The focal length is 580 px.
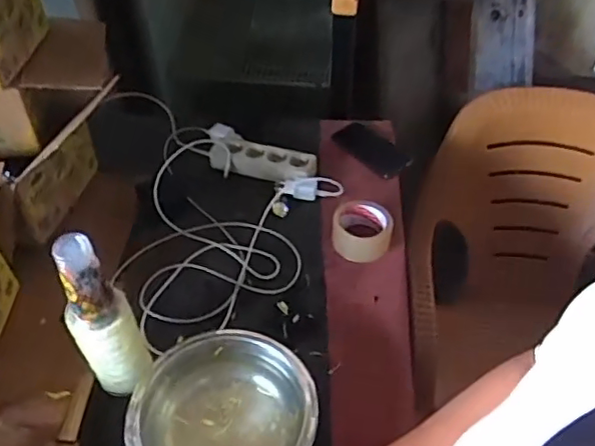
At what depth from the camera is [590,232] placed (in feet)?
4.413

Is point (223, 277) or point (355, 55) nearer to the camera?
point (223, 277)

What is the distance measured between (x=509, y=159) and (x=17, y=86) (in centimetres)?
100.0

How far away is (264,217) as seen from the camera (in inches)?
41.14

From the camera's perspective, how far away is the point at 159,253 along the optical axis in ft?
3.214

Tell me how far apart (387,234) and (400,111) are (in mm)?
688

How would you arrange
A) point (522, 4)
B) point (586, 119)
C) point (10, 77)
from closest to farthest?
point (10, 77) < point (586, 119) < point (522, 4)

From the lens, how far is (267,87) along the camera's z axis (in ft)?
4.576

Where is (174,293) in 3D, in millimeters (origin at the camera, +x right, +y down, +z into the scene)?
(-193, 111, 916)

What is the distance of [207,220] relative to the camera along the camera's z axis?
3.394 feet

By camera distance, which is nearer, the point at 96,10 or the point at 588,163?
the point at 96,10

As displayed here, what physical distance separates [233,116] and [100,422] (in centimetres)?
78.4

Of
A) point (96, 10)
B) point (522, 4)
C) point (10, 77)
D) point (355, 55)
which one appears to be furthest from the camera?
point (522, 4)

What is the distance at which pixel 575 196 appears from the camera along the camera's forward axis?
4.357 feet

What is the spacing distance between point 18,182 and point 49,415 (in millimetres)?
352

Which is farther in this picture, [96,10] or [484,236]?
[484,236]

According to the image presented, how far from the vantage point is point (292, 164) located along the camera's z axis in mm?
1097

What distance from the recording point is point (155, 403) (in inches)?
28.32

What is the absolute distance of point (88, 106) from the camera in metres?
0.926

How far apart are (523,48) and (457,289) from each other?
2.368ft

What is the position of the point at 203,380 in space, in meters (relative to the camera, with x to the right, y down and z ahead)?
(-0.128, 0.215, 0.793)

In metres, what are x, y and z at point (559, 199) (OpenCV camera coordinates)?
(0.602, -0.054, 1.335)

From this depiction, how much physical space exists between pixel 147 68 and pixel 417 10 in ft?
2.289
